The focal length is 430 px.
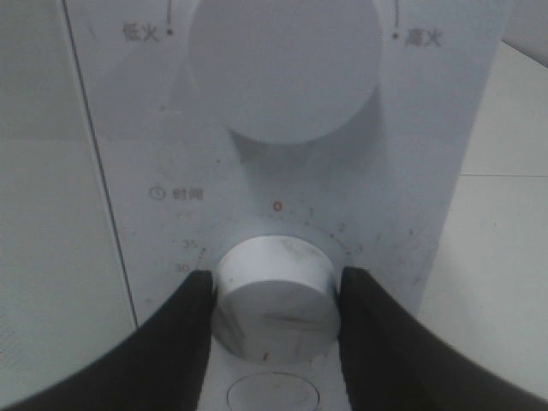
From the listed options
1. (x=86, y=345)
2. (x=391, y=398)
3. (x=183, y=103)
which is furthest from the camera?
(x=86, y=345)

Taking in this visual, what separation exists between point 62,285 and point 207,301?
57 mm

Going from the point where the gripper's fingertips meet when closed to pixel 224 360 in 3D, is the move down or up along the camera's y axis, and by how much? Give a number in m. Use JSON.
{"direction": "down", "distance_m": 0.030}

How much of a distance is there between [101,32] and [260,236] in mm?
65

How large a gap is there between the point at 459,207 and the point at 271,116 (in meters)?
0.318

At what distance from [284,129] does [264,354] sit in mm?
70

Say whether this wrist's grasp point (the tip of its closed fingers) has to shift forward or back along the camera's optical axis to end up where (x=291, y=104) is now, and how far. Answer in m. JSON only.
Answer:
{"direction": "back", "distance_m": 0.036}

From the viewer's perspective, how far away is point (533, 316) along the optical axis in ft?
0.863

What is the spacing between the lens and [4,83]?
101mm

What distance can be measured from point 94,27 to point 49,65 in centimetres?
1.5

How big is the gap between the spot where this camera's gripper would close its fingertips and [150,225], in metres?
0.041

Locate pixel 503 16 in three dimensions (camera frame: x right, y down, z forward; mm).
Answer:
(49, -37, 92)

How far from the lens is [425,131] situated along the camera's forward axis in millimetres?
105

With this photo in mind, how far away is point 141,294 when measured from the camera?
0.137 m

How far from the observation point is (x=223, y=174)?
112mm

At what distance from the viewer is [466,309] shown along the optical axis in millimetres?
267

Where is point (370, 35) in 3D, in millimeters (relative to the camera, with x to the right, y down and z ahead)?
(17, -28, 77)

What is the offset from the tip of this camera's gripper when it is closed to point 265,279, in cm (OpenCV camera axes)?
(-0.2, -0.8, -0.9)

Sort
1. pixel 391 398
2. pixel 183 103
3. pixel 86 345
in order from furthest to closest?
1. pixel 86 345
2. pixel 183 103
3. pixel 391 398

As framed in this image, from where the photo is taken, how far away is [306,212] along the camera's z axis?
0.118 m

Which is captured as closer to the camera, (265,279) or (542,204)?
(265,279)

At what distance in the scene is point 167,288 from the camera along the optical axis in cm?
13.5

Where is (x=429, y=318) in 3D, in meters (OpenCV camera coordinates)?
(0.094, 0.078, 0.261)

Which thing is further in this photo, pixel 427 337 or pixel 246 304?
pixel 246 304

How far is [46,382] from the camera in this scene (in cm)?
16.3

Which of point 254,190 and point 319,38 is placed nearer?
point 319,38

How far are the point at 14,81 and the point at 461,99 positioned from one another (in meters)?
0.105
